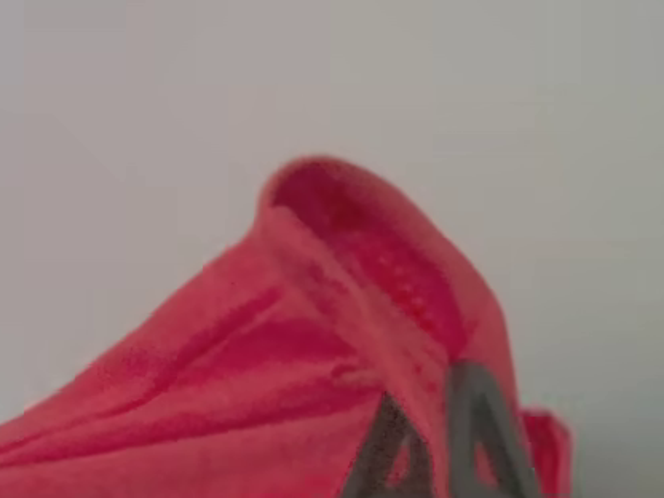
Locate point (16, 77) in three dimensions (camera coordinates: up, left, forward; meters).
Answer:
(0.063, 0.116, 0.315)

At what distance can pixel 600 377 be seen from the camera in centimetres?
37.6

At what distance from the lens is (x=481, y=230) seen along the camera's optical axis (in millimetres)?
336

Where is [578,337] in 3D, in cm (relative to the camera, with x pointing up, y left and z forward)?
(-4.2, -11.8, 36.5)

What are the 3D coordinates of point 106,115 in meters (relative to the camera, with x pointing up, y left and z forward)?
(0.050, 0.085, 0.320)

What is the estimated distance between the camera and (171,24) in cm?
29.9

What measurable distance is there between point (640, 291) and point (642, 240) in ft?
0.091

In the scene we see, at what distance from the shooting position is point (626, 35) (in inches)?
11.38

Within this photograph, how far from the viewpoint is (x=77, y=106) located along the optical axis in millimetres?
318

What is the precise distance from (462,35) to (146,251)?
0.162m

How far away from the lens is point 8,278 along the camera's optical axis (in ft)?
1.195

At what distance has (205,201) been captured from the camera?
338 mm

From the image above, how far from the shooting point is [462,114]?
1.016 feet

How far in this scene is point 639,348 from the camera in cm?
36.5

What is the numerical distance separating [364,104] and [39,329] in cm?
18.8
